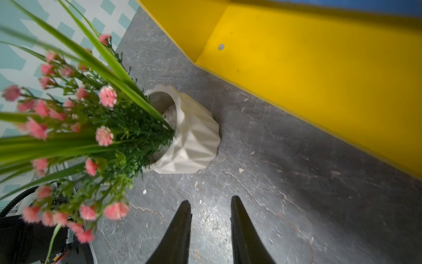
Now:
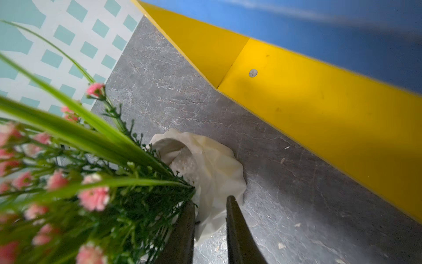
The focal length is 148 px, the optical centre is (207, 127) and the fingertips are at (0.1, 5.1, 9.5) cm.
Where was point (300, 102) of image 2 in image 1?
[253, 63]
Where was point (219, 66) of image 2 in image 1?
[194, 43]
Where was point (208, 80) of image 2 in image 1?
[188, 56]
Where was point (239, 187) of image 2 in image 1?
[212, 136]
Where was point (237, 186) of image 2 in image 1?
[211, 134]
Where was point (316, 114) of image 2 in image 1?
[264, 70]
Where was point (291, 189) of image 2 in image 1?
[248, 128]
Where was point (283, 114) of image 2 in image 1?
[242, 73]
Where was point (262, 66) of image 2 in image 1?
[227, 40]
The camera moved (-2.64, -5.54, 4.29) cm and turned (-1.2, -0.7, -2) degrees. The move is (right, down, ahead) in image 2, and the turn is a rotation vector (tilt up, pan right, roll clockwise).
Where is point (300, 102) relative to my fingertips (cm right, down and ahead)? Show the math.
Match in image 1: (253, 63)
Lens distortion: small
With the camera's turn undone = (253, 63) rotated by (1.2, 0.7, 2) degrees = (258, 61)
Disparity in x = 258 − 300 = -42 px
Pixels from centre = 258 − 207 = 51 px
Depth = (focal length × move right − pixels from centre × move ahead) / disparity = (148 × (-2.64) − 51 × 4.29) / (-42) = (-390.72 − 218.79) / (-42) = -609.51 / (-42) = 14.5 cm
Right of the camera = (x − centre x) × depth / focal length = (300 − 207) × 14.5 / 148 = 9.1 cm
Down from the camera = (y − centre y) × depth / focal length = (102 − 127) × 14.5 / 148 = -2.4 cm
From the fingertips = (right, down, depth) − fingertips = (9.1, -2.4, 14.5) − (0.1, 5.1, 9.5) = (9.0, -7.5, 5.0) cm
Between the fingers? no
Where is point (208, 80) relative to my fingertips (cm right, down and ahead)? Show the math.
Match in image 1: (188, 56)
Lens distortion: small
With the camera's turn undone = (188, 56) rotated by (1.2, 0.7, 2) degrees = (192, 52)
Disparity in y = 52 − 80 = -28 px
Pixels from centre = 52 − 127 = -75 px
Depth = (focal length × move down − pixels from centre × move ahead) / disparity = (148 × (-5.54) − (-75) × 4.29) / (-28) = (-819.92 − (-321.75)) / (-28) = -498.17 / (-28) = 17.8 cm
Right of the camera ≈ 0.1 cm
Down from the camera ≈ -5.3 cm
From the fingertips = (right, down, depth) − fingertips = (0.1, -5.3, 17.8) − (0.1, 5.1, 9.5) = (0.0, -10.4, 8.3) cm
Between the fingers? no
